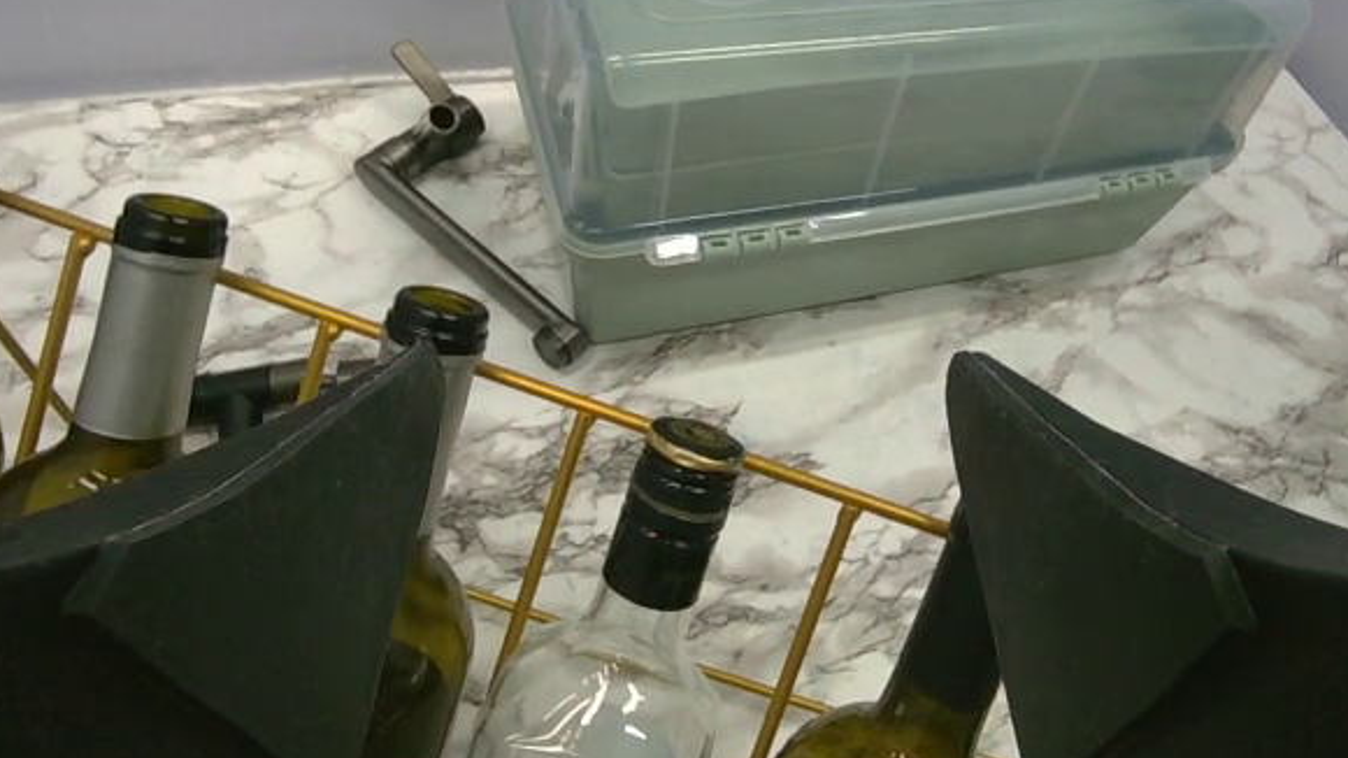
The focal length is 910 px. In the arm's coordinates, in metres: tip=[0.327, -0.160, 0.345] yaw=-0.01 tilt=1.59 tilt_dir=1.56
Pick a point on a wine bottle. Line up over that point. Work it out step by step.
Wine bottle: pixel (600, 712)
Going straight down, the gripper lands at: (626, 646)
Gap right in the image ≈ -0.005 m
Gap up in the image ≈ -0.015 m
Image right, in the arm's axes = (cos(yaw), sin(yaw)) = (cos(-0.01), sin(-0.01)) = (1.000, -0.010)
Image up, in the arm's axes = (-sin(yaw), cos(yaw)) = (0.010, 1.000)
Move = gap right × image right + gap up × image up = -0.005 × (1.000, -0.010) + (-0.015) × (0.010, 1.000) = (-0.005, -0.015) m
New position = tip + move = (0.327, -0.160) + (-0.005, -0.015) = (0.322, -0.175) m
Length of the move = √((-0.005)² + (-0.015)²) = 0.016 m
Already lined up (within 0.02 m)? 0.016 < 0.02, so yes
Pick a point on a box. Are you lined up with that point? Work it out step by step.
Box: pixel (828, 70)
Going straight down, the gripper lands at: (626, 646)
Gap right in the image ≈ 0.071 m
Gap up in the image ≈ 0.246 m
Image right, in the arm's axes = (cos(yaw), sin(yaw)) = (cos(-0.01), sin(-0.01)) = (1.000, -0.010)
Image up, in the arm's axes = (-sin(yaw), cos(yaw)) = (0.010, 1.000)
Move = gap right × image right + gap up × image up = 0.071 × (1.000, -0.010) + 0.246 × (0.010, 1.000) = (0.073, 0.245) m
New position = tip + move = (0.327, -0.160) + (0.073, 0.245) = (0.400, 0.085) m
Length of the move = √(0.073² + 0.245²) = 0.256 m
Lined up (within 0.02 m)? 0.256 ≥ 0.02, so no
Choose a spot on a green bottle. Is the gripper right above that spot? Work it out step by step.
Green bottle: pixel (900, 747)
Going straight down, the gripper lands at: (626, 646)
Gap right in the image ≈ 0.077 m
Gap up in the image ≈ -0.022 m
Image right, in the arm's axes = (cos(yaw), sin(yaw)) = (cos(-0.01), sin(-0.01)) = (1.000, -0.010)
Image up, in the arm's axes = (-sin(yaw), cos(yaw)) = (0.010, 1.000)
Move = gap right × image right + gap up × image up = 0.077 × (1.000, -0.010) + (-0.022) × (0.010, 1.000) = (0.077, -0.023) m
New position = tip + move = (0.327, -0.160) + (0.077, -0.023) = (0.404, -0.183) m
Length of the move = √(0.077² + (-0.023)²) = 0.080 m
Lined up (within 0.02 m)? 0.080 ≥ 0.02, so no
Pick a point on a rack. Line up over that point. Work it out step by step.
Rack: pixel (333, 322)
Going straight down, the gripper lands at: (626, 646)
Gap right in the image ≈ -0.098 m
Gap up in the image ≈ 0.085 m
Image right, in the arm's axes = (cos(yaw), sin(yaw)) = (cos(-0.01), sin(-0.01)) = (1.000, -0.010)
Image up, in the arm's axes = (-sin(yaw), cos(yaw)) = (0.010, 1.000)
Move = gap right × image right + gap up × image up = -0.098 × (1.000, -0.010) + 0.085 × (0.010, 1.000) = (-0.097, 0.086) m
New position = tip + move = (0.327, -0.160) + (-0.097, 0.086) = (0.230, -0.074) m
Length of the move = √((-0.097)² + 0.086²) = 0.130 m
Already lined up (within 0.02 m)? 0.130 ≥ 0.02, so no
